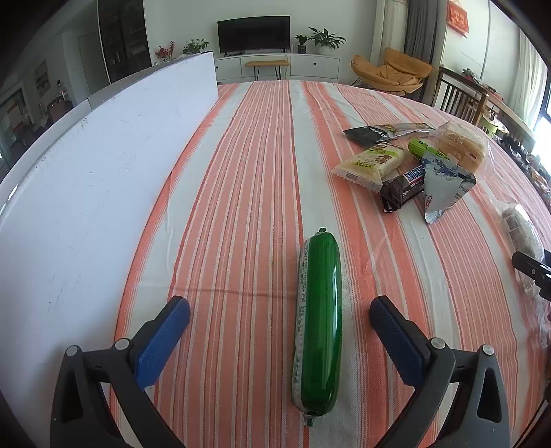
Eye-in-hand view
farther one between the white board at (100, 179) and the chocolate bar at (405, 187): the chocolate bar
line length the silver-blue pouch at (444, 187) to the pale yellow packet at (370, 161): 70 mm
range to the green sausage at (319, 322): 86 mm
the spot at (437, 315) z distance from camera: 102 mm
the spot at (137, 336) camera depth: 66 mm
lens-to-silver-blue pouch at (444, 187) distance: 132 mm
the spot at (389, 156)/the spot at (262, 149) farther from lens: the spot at (262, 149)
